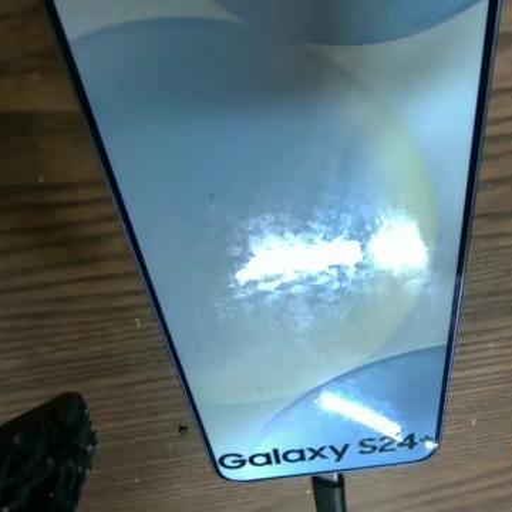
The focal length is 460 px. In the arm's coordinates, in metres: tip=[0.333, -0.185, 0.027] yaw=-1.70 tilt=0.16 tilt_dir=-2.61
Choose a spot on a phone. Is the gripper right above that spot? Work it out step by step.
Phone: pixel (283, 113)
Spot straight below the gripper: (304, 332)
Error right in the image ≈ -0.004 m
Error up in the image ≈ 0.056 m
Image right, in the arm's axes = (cos(yaw), sin(yaw)) = (cos(-1.70), sin(-1.70)) = (-0.129, -0.992)
Image up, in the arm's axes = (-sin(yaw), cos(yaw)) = (0.992, -0.129)
Move = error right × image right + error up × image up = -0.004 × (-0.129, -0.992) + 0.056 × (0.992, -0.129) = (0.056, -0.003) m
Goal = tip + move = (0.333, -0.185) + (0.056, -0.003) = (0.389, -0.188) m
Distance to move = √(0.056² + (-0.003)²) = 0.056 m
Lined up (within 0.02 m)? 0.056 ≥ 0.02, so no
